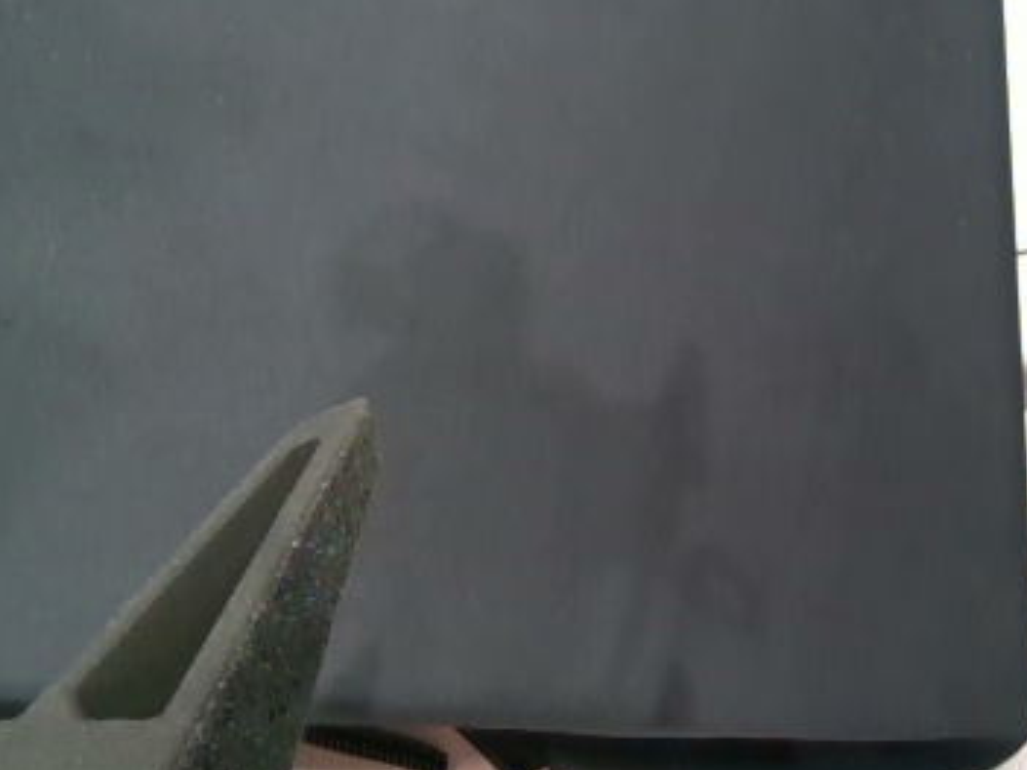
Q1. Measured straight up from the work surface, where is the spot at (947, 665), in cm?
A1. 0.0 cm

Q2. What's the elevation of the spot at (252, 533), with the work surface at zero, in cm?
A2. 20.6 cm

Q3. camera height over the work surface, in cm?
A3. 31.2 cm

